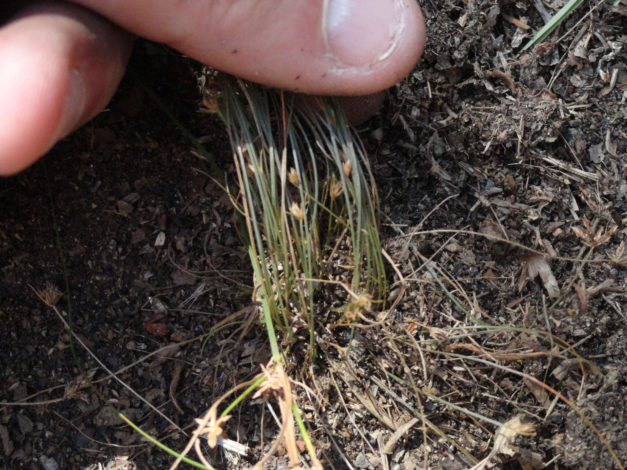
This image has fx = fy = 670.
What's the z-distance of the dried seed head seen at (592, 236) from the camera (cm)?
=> approximately 11.8 cm
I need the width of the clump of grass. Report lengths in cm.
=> approximately 2.3 cm
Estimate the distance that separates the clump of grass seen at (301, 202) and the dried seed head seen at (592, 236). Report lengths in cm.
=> approximately 5.2 cm
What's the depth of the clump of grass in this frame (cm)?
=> approximately 11.0 cm
